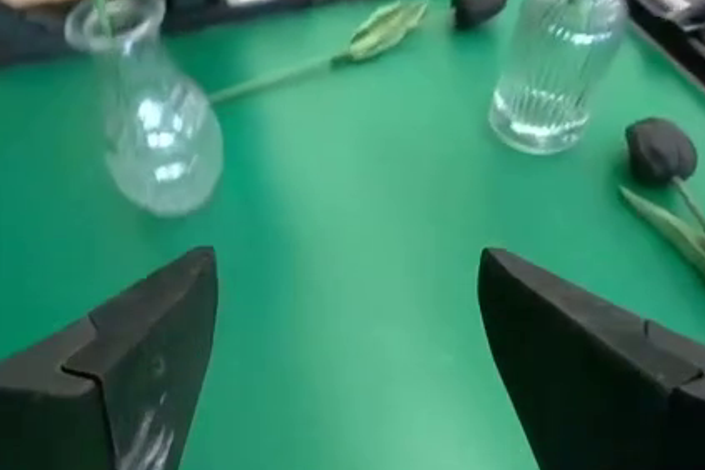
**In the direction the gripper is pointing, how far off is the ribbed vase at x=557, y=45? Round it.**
9 inches

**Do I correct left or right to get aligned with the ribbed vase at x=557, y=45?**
right

